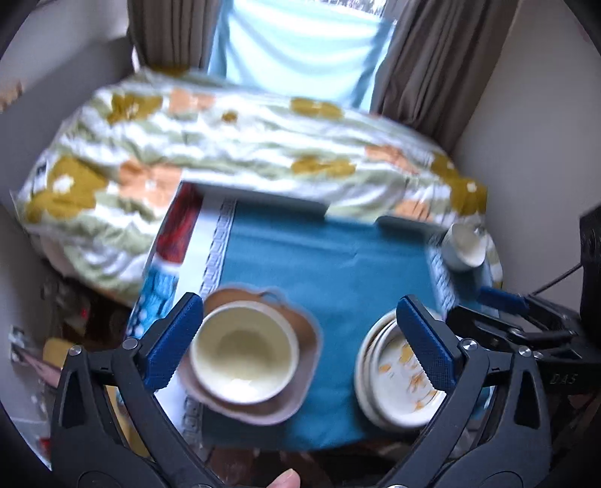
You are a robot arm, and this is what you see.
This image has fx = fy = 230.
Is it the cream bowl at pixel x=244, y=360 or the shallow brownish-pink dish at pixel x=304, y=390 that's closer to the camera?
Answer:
the shallow brownish-pink dish
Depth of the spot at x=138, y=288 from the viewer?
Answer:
about 0.452 m
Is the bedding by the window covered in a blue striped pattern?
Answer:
No, the bedding has a floral pattern with yellow and orange flowers.
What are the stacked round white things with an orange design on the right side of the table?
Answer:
A stack of plates
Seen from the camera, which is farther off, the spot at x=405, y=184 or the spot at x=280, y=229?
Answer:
the spot at x=405, y=184
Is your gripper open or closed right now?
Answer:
Open
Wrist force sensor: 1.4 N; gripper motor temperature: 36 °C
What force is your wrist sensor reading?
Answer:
1.4 N
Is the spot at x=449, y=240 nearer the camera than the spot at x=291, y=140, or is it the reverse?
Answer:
the spot at x=449, y=240
